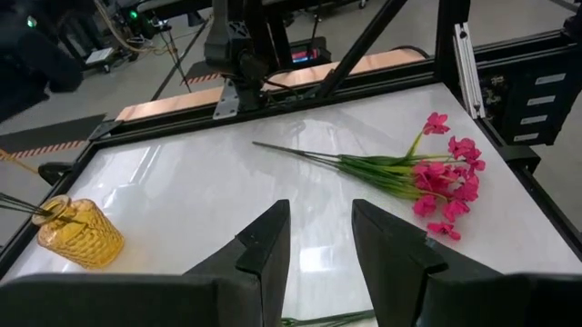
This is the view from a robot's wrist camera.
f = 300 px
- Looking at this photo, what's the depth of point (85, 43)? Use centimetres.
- Its depth is about 387.4 cm.
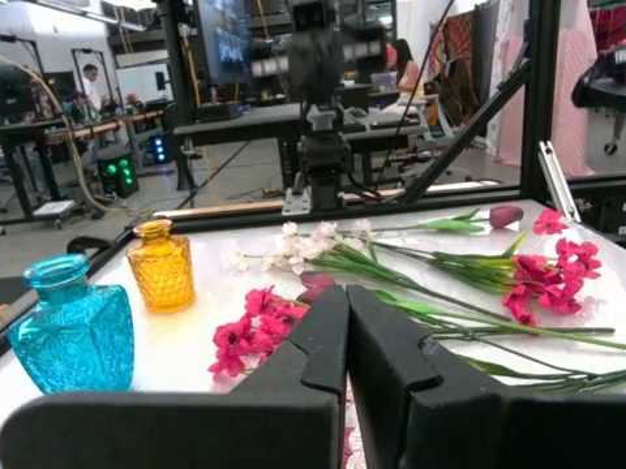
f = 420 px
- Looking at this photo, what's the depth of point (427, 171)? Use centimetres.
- Its depth is about 77.3 cm.
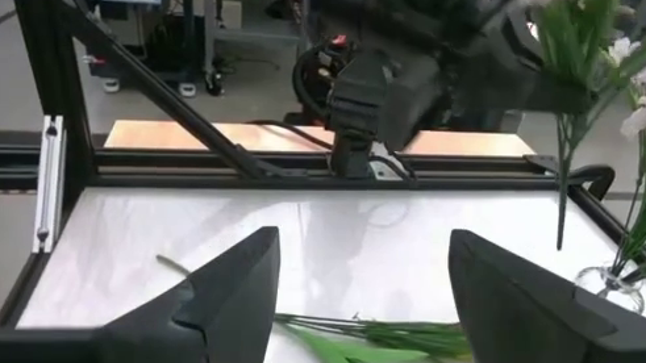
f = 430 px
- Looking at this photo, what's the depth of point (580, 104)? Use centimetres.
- Its depth is about 25.7 cm.
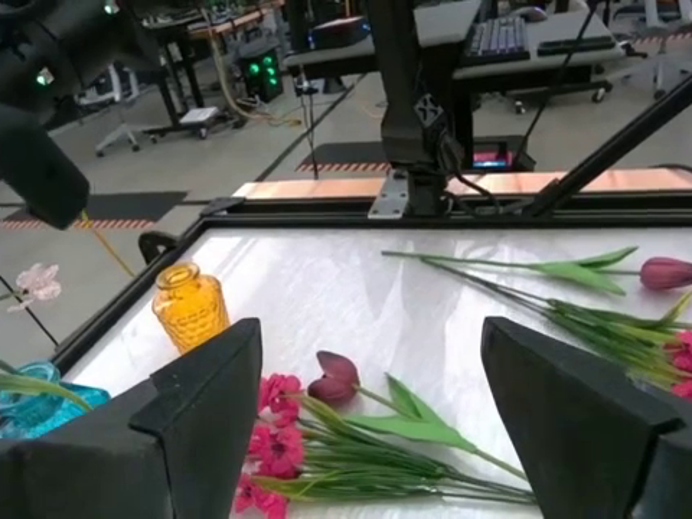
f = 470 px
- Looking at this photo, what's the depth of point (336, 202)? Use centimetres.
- Its depth is about 77.7 cm.
